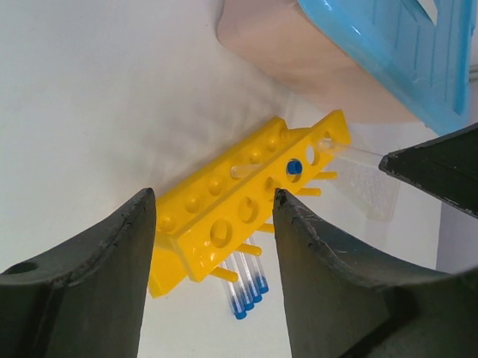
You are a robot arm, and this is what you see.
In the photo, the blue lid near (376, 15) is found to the right of the gripper.
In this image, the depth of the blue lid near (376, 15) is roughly 31.6 cm.
